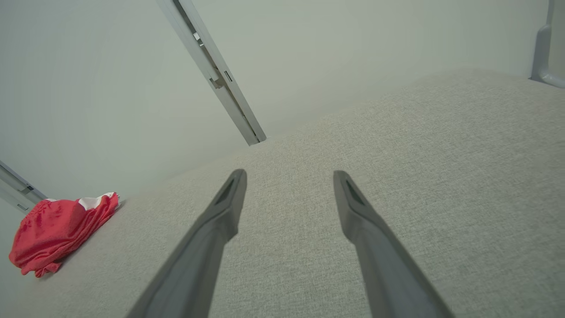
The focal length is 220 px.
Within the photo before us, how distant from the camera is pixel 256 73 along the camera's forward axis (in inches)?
26.76

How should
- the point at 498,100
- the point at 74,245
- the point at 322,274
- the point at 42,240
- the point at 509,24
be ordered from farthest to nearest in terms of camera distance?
the point at 509,24
the point at 74,245
the point at 42,240
the point at 498,100
the point at 322,274

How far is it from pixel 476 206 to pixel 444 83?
266 millimetres

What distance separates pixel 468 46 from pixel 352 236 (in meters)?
0.849

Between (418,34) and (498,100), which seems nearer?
(498,100)

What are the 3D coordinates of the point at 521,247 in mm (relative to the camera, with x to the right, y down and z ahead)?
(172, 64, 148)

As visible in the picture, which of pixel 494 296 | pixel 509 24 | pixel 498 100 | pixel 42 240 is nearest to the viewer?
pixel 494 296

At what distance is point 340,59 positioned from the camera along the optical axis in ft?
2.154

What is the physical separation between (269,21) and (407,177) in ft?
1.883

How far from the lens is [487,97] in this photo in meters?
0.286

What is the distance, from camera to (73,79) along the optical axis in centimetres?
67.3

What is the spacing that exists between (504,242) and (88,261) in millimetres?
583

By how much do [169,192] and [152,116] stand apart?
1.359 feet

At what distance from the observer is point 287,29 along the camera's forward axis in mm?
615

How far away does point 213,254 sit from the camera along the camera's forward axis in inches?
2.76

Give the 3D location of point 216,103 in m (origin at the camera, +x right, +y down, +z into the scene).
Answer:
(-0.218, -0.183, 0.727)

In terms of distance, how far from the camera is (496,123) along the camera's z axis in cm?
24.3

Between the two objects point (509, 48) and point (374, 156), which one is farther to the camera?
point (509, 48)

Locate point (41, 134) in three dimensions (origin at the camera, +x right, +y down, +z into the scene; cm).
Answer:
(-89.5, -8.9, 76.9)

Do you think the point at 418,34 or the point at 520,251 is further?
the point at 418,34

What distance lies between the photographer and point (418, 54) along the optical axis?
648 mm

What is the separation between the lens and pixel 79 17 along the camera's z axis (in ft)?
1.915

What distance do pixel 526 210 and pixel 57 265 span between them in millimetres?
717
